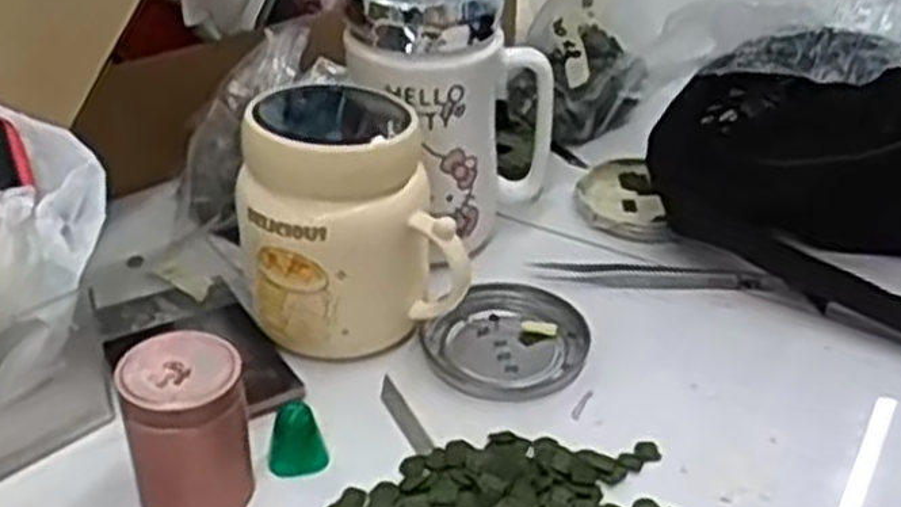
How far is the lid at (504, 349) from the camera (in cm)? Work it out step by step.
Opposite edges: (419, 342), (591, 342)
True span: about 8.3 cm
Span in the image = 591 - 419 = 172 px
Focal length: about 1080 px
Depth = focal length * true span / span in the image = 1080 * 8.3 / 172 = 52.1 cm
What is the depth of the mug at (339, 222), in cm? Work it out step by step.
Opposite edges: (348, 83), (348, 361)
True span: about 12.9 cm
Span in the image = 361 - 83 = 278 px
Depth = focal length * true span / span in the image = 1080 * 12.9 / 278 = 50.1 cm
